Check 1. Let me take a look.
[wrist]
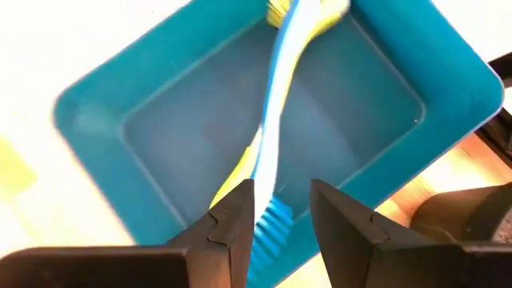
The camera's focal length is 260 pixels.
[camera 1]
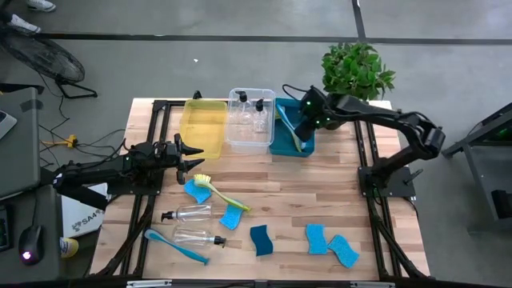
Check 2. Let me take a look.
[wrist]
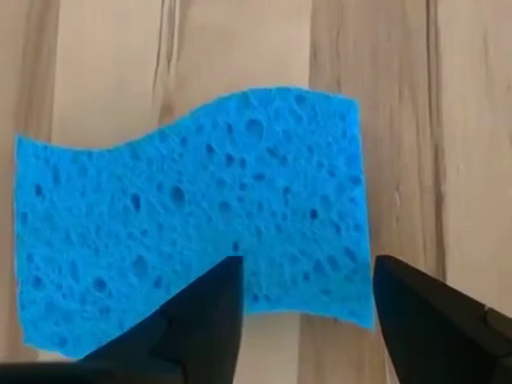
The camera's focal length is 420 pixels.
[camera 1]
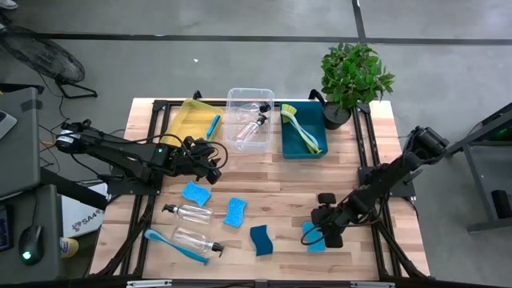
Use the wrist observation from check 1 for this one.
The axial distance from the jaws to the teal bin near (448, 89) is 11.0 centimetres.
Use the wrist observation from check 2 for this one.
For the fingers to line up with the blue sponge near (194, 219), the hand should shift 3.3 centimetres to the left.
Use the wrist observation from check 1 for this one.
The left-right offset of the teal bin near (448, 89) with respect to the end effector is 13.7 centimetres to the right.
